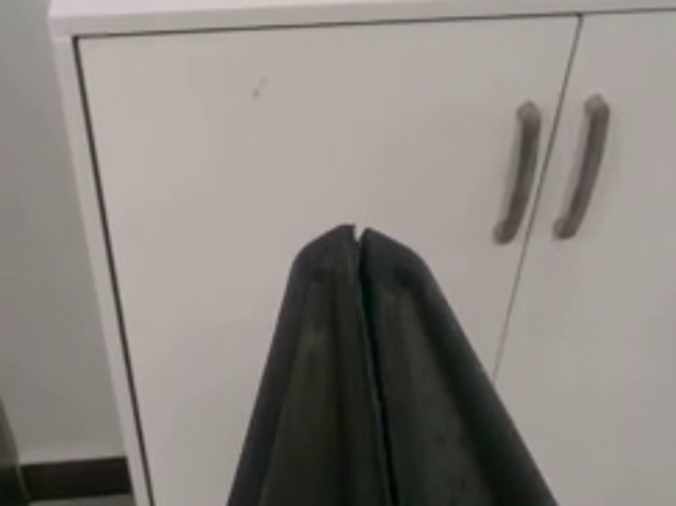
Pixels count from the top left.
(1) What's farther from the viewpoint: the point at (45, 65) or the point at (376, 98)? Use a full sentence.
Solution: Of the pair the point at (45, 65) and the point at (376, 98), the one farther out is the point at (45, 65).
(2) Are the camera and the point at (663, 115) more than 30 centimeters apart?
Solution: Yes
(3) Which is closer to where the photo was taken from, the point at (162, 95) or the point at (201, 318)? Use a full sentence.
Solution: Between the point at (162, 95) and the point at (201, 318), the lens is nearest to the point at (162, 95).
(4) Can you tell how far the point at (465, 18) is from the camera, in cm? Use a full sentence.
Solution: The photo places the point at (465, 18) at a depth of 43.1 centimeters.
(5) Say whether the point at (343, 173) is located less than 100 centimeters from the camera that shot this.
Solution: Yes
